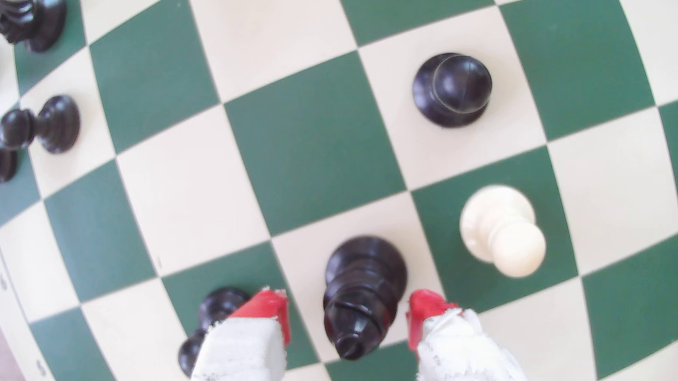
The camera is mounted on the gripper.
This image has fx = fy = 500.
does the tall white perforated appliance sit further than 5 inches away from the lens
No tall white perforated appliance in this image.
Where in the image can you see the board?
(313, 146)
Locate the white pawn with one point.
(501, 229)
